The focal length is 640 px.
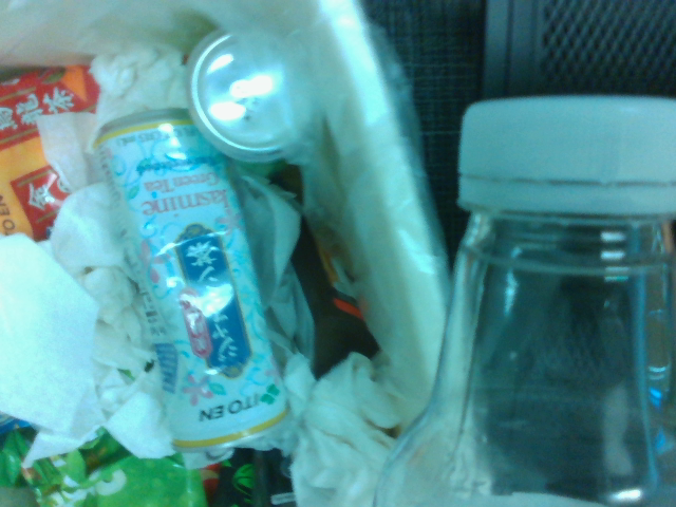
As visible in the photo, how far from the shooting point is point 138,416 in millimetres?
357

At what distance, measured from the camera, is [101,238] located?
0.353m

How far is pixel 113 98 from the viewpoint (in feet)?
1.178

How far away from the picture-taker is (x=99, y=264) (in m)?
0.355

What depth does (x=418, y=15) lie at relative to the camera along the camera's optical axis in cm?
39.9

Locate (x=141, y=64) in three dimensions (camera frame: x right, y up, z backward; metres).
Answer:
(-0.109, 0.101, -0.356)

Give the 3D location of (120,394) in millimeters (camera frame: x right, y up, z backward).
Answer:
(-122, -83, -362)

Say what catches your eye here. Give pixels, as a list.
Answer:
- jasmine tea can (201, 316)
- bin wall (386, 190)

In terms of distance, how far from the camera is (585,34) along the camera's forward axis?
39.4 cm

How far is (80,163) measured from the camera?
1.194 feet

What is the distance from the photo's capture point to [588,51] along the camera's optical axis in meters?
0.396

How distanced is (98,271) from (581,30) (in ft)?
1.042

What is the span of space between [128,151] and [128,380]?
132mm
